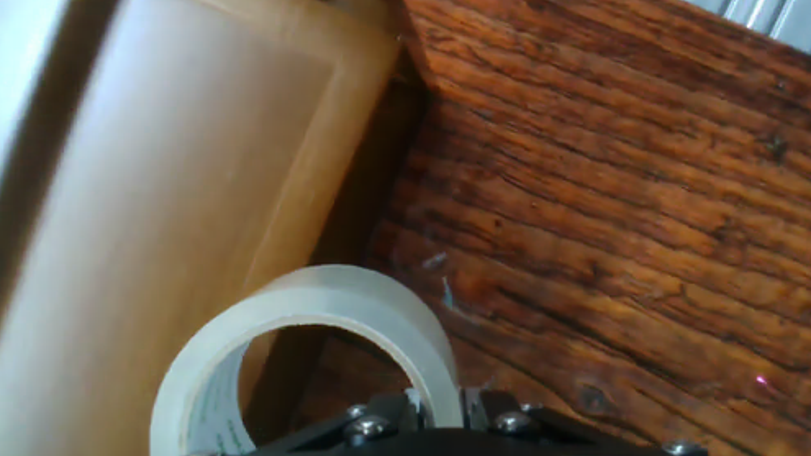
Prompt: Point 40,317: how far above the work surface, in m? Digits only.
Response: 0.266

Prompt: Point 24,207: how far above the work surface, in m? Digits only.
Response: 0.267

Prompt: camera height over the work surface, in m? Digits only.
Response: 0.595

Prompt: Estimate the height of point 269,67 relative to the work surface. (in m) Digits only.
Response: 0.270

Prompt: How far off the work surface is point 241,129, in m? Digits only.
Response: 0.269

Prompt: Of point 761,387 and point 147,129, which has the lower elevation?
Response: point 761,387

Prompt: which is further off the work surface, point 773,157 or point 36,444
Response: point 36,444

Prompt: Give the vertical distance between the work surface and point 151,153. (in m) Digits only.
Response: 0.268

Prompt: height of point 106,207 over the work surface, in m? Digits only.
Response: 0.267

